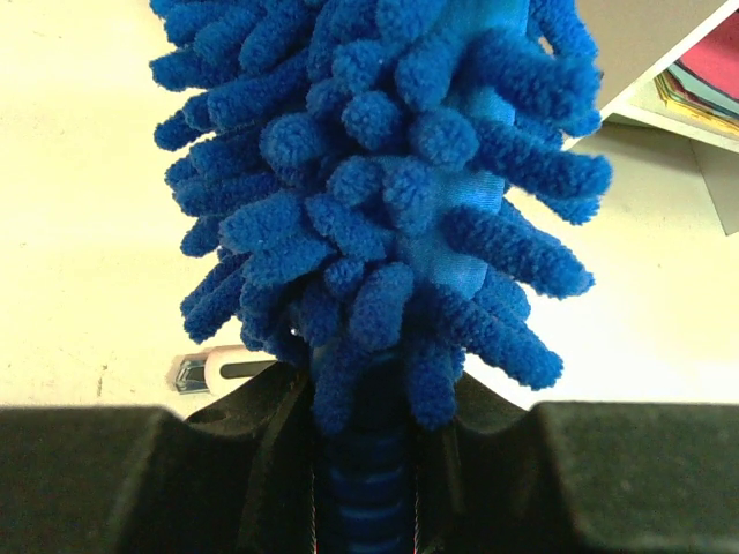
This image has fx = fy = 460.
In camera coordinates, the surface at (346, 432) has a depth of 8.8 cm.
In terms of distance to the camera, between the surface at (86, 392) and the surface at (340, 509) the larger belongs to the surface at (86, 392).
The surface at (252, 417) lies at roughly 7.4 cm from the camera.
Of the surface at (158, 447) and the surface at (422, 480), the more remote from the camera is the surface at (422, 480).
The surface at (19, 91) appears at a camera distance of 30.1 cm.
